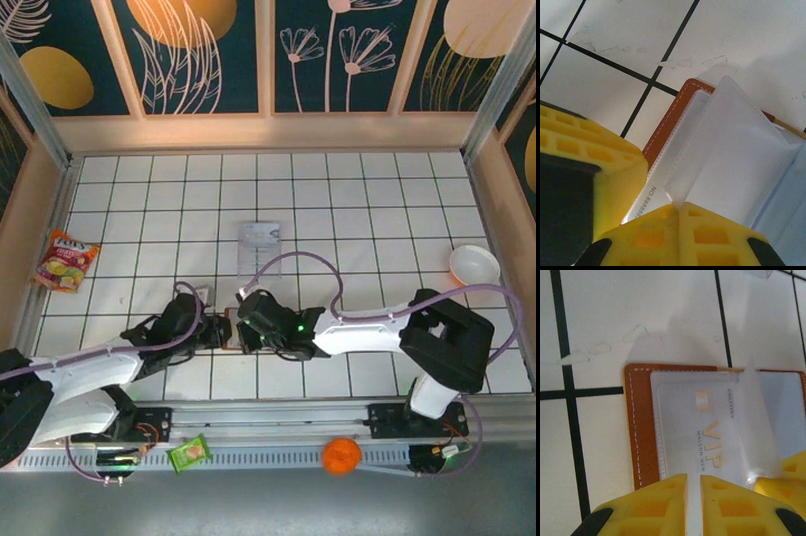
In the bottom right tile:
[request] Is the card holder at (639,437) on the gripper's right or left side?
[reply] Left
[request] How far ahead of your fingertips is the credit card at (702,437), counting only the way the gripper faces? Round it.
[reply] 4 cm
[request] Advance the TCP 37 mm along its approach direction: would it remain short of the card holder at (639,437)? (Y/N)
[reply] N
